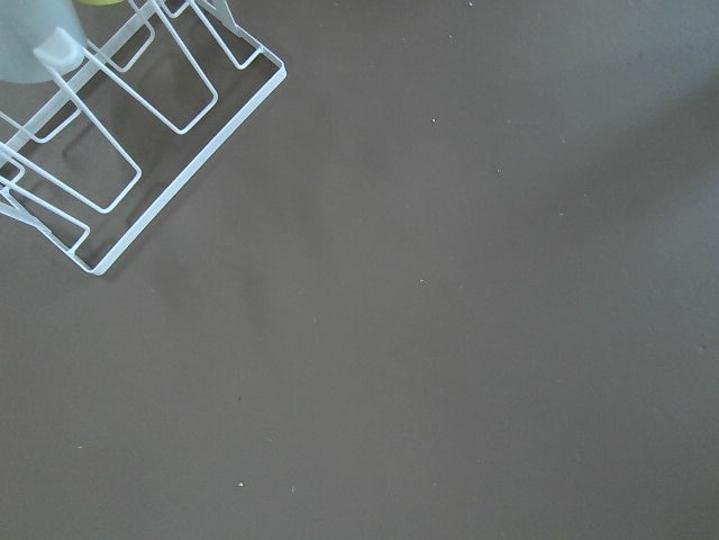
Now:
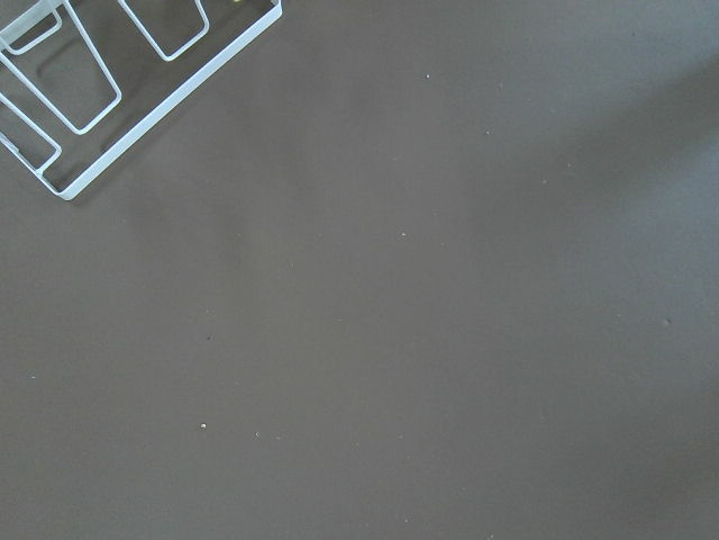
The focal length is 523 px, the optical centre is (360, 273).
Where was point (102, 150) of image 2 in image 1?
[128, 224]
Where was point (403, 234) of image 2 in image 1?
[421, 281]
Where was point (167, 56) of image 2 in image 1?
[181, 130]
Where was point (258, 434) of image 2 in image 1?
[294, 491]
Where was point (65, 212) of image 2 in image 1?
[98, 286]
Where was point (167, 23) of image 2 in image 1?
[179, 96]
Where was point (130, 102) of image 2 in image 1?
[150, 178]
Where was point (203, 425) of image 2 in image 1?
[241, 484]
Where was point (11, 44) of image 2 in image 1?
[36, 133]
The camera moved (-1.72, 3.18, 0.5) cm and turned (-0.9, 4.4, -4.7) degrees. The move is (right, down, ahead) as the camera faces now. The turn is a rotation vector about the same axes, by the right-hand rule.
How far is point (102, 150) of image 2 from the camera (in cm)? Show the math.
Match in image 1: (128, 224)
Lens distortion: small
Corrected for the turn = (128, 224) rotated by (0.9, -4.4, 4.7) degrees = (83, 192)
Parallax in y = 192 - 150 = 42 px
Pixels from centre = 192 - 273 = -81 px
Depth = (focal length * move down - pixels from centre * move ahead) / parallax = (523 * 3.18 - (-81) * 0.5) / 42 = (1663.14 - (-40.5)) / 42 = 1703.64 / 42 = 40.6 cm
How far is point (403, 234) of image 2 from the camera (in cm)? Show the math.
Match in image 1: (421, 281)
Lens distortion: small
Corrected for the turn = (421, 281) rotated by (0.9, -4.4, 4.7) degrees = (380, 276)
Parallax in y = 276 - 234 = 42 px
Pixels from centre = 276 - 273 = 3 px
Depth = (focal length * move down - pixels from centre * move ahead) / parallax = (523 * 3.18 - 3 * 0.5) / 42 = (1663.14 - 1.5) / 42 = 1661.64 / 42 = 39.6 cm
